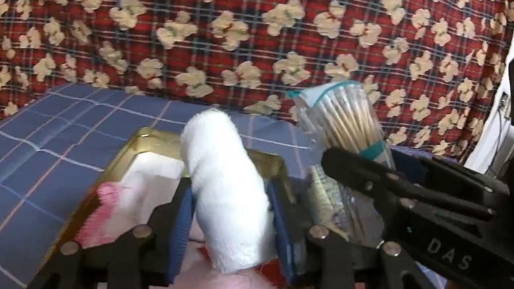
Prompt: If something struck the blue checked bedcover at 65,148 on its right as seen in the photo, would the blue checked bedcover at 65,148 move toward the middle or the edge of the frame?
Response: the edge

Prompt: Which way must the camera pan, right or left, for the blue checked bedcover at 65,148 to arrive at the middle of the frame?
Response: left

